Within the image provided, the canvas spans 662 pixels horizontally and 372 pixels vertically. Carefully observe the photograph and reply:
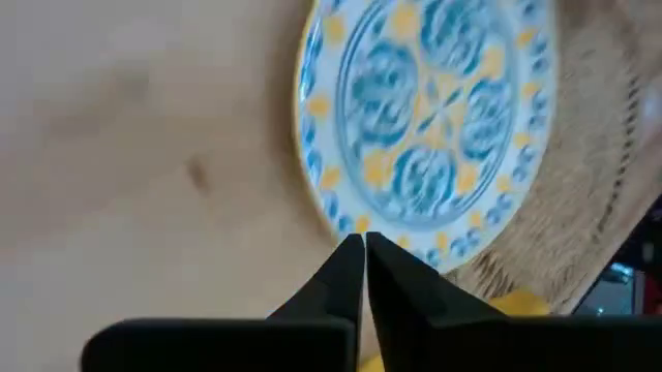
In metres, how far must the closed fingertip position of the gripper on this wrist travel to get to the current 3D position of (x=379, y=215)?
0.09

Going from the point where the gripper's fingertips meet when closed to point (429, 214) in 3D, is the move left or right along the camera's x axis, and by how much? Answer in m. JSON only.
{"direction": "right", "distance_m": 0.052}

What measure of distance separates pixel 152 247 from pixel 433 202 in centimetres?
16.2

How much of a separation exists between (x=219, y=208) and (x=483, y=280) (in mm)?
244

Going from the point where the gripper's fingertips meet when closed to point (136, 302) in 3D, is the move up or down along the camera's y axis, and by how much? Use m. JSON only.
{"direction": "down", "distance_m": 0.030}

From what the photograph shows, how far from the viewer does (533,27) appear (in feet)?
0.74

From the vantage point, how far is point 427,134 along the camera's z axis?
204 millimetres

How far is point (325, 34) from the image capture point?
6.08 inches

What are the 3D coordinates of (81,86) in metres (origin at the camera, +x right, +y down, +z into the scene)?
(-0.089, -0.036, 0.117)

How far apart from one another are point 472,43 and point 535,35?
0.06m

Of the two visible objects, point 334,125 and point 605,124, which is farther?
point 605,124

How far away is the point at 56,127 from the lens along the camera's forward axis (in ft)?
0.38

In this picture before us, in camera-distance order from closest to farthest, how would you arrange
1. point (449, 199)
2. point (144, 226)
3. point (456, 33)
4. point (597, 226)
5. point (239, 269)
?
point (144, 226), point (239, 269), point (456, 33), point (449, 199), point (597, 226)

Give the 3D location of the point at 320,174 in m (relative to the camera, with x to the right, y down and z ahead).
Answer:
(-0.007, -0.008, 0.172)

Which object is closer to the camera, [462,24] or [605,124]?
[462,24]

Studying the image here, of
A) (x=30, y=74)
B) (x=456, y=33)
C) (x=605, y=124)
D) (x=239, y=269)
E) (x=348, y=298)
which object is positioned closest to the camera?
(x=348, y=298)

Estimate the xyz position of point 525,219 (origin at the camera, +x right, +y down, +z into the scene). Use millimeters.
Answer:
(179, 28, 310)

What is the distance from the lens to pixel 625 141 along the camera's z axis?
0.40m

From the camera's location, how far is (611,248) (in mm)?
472

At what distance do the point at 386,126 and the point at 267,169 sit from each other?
7.0 centimetres

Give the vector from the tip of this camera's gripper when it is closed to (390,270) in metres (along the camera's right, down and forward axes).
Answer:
(0.003, -0.001, -0.035)

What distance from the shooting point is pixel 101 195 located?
0.13 meters

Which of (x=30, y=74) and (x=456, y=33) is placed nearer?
(x=30, y=74)

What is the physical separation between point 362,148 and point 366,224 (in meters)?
0.04

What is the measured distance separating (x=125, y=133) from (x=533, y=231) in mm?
343

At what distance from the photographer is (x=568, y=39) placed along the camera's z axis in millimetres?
276

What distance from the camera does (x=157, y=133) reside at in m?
0.13
